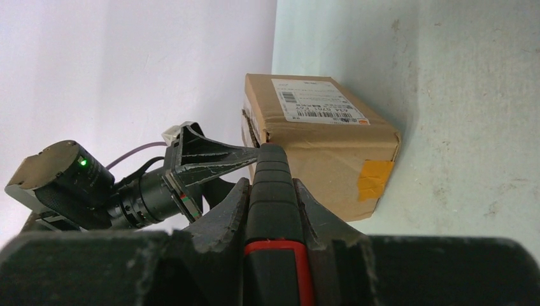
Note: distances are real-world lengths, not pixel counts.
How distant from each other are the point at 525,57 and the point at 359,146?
4.48 inches

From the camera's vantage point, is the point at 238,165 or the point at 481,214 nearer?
the point at 481,214

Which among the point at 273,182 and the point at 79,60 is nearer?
the point at 273,182

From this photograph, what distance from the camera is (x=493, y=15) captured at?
0.177 meters

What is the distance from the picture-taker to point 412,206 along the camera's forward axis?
23.0cm

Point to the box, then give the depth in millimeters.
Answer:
[332, 143], 222 millimeters

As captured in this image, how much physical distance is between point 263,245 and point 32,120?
80.2 cm

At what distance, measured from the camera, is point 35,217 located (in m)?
0.268

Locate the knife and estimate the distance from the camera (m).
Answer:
(274, 211), 0.099 m

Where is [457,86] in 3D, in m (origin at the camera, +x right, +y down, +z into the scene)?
(0.136, -0.049, 0.199)

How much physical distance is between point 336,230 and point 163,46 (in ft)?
2.585

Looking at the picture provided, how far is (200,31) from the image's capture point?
769 millimetres

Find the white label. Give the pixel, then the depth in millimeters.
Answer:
(316, 101), 274 millimeters

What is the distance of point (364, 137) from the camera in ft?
0.744

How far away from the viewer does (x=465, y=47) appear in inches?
7.67

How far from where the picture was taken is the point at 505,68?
168 millimetres

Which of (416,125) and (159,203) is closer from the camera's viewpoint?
(416,125)

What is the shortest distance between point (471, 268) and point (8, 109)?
87.3cm

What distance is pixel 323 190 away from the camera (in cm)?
24.8

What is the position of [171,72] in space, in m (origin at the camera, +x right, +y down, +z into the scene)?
(-0.274, -0.218, 0.741)
